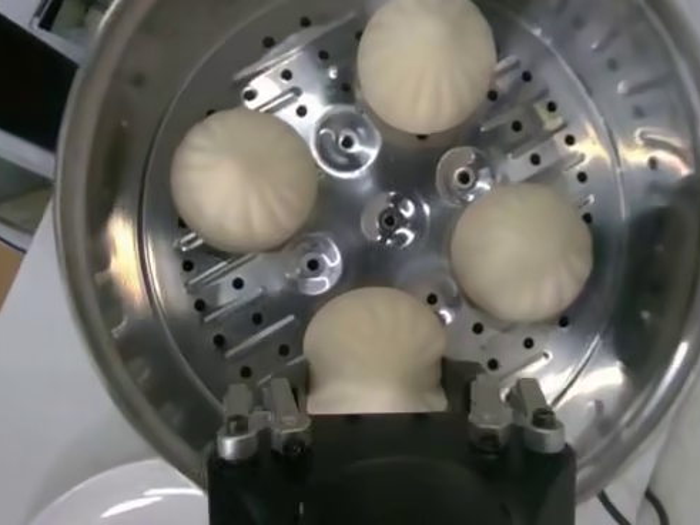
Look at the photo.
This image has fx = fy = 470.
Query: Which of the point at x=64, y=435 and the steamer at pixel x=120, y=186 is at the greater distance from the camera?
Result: point at x=64, y=435
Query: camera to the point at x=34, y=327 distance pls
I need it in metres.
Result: 0.412
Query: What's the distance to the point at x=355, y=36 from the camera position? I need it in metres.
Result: 0.277
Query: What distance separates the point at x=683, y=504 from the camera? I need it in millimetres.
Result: 407
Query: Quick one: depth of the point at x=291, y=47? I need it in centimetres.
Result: 27.5
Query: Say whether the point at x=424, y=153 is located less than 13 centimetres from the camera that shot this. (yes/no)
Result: No.
